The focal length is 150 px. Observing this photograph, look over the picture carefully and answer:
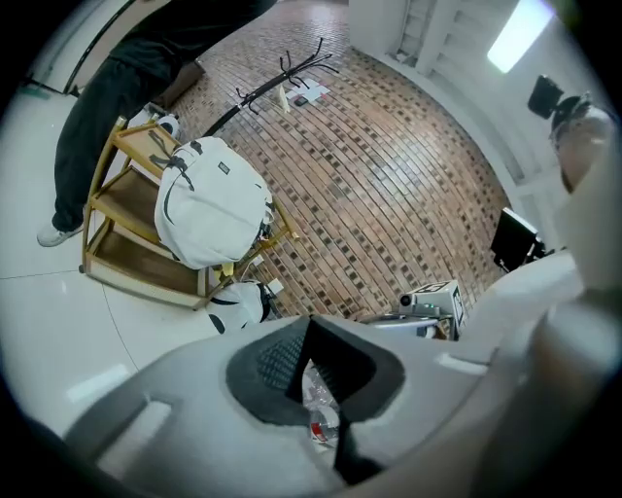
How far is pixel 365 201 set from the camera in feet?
2.907

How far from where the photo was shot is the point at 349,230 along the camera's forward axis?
2.989 feet

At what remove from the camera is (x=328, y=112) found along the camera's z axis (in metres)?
0.899

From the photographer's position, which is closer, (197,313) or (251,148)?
(197,313)

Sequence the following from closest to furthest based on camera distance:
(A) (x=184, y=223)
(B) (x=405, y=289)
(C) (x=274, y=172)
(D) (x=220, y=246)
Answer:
1. (A) (x=184, y=223)
2. (D) (x=220, y=246)
3. (B) (x=405, y=289)
4. (C) (x=274, y=172)

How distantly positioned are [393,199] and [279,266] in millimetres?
884

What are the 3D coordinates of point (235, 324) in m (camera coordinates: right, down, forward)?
(-0.416, 0.440, 0.715)

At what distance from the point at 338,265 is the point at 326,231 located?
22.9 centimetres

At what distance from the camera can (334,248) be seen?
0.931 metres

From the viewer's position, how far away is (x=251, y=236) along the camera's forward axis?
0.471m

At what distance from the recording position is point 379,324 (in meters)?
0.130

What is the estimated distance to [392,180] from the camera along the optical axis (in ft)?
2.783

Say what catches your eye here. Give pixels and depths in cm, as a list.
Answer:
- backpack (213,204): 35.1 cm

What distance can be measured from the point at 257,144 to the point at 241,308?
1.195 metres

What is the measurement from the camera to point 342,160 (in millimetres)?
900

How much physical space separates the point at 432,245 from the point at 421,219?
19.6cm

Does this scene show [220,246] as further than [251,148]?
No

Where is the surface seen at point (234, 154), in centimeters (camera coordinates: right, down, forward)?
(-29.4, -36.1, 48.3)
